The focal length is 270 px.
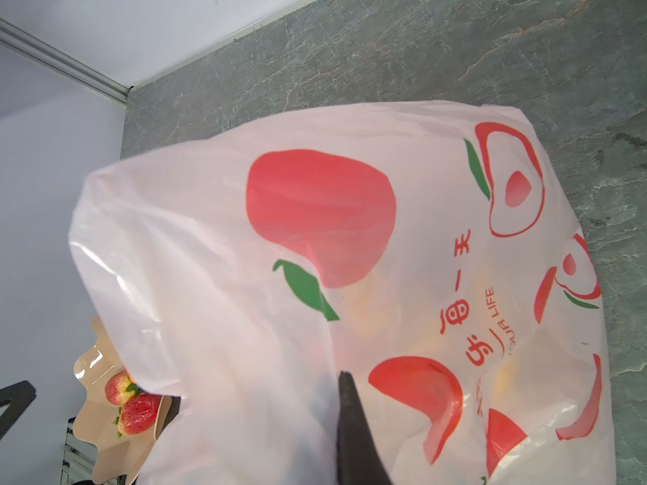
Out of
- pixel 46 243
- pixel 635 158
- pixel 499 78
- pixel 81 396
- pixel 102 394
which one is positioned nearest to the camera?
pixel 635 158

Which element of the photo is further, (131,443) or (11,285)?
(11,285)

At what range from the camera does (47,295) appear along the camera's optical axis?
60.5cm

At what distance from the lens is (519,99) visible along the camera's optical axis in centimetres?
27.3

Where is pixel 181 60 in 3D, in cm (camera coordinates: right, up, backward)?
(-30.2, 36.4, -58.3)

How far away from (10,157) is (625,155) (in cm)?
95.4

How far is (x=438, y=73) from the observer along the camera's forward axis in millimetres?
316

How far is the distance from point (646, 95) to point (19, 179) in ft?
3.167

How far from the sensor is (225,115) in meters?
0.493

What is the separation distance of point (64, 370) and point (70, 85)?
0.599 metres

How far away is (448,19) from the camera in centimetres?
31.6

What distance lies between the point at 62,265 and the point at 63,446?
366mm

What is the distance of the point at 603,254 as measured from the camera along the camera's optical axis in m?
0.232

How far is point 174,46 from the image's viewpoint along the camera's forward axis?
22.06 inches

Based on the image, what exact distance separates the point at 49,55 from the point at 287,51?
55.0 centimetres

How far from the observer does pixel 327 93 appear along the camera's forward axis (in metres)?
0.390

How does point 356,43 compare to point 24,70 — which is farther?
point 24,70

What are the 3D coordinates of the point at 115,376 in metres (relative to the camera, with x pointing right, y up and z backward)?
(-0.365, -0.220, -0.501)

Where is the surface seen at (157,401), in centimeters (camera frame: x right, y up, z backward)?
(-27.9, -25.2, -48.1)

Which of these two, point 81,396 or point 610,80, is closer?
point 610,80

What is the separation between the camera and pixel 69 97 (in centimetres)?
63.9

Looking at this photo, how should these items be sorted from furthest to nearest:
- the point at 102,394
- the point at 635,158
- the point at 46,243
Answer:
the point at 46,243 → the point at 102,394 → the point at 635,158

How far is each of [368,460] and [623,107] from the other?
354mm
